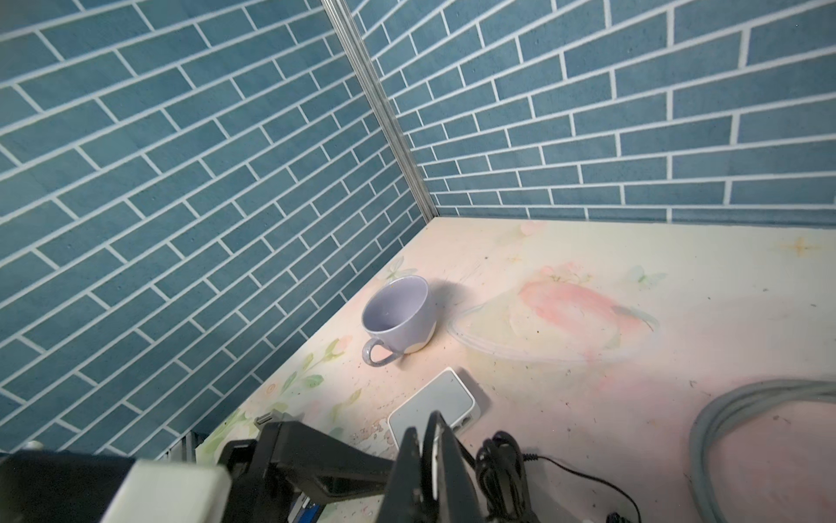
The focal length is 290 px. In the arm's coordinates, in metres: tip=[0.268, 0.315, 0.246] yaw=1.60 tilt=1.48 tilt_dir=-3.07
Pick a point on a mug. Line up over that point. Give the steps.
Mug: pixel (393, 302)
Going straight down, the gripper lands: below the picture
Gap right in the picture: about -0.137 m
Gap up in the picture: about 0.358 m
Picture right, in the arm's axes = (cos(yaw), sin(yaw)) = (cos(1.60), sin(1.60)) = (-0.029, 1.000)
Picture up, in the arm's axes = (-sin(yaw), cos(yaw)) = (-1.000, -0.029)
Move = gap right * picture right + gap up * picture up = -0.137 * (-0.029, 1.000) + 0.358 * (-1.000, -0.029) = (-0.354, -0.147) m
Goal = tip + move = (0.268, 0.315) + (-0.354, -0.147) = (-0.086, 0.168) m
Length of the move = sqrt((-0.354)^2 + (-0.147)^2) = 0.383 m
Lined up to begin with (within 0.02 m)? 0.383 >= 0.02, so no
